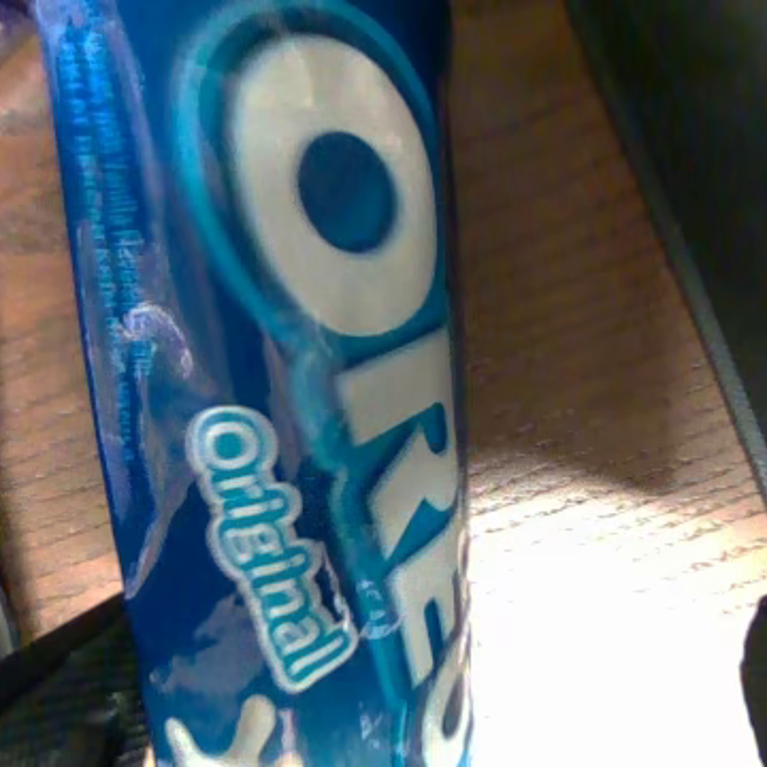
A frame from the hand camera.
Q1. Where do I need to move, side to side and up and down, to be pointing at the blue Oreo packet at x=248, y=109 in meters?
A1. Left by 0.017m; up by 0.067m.

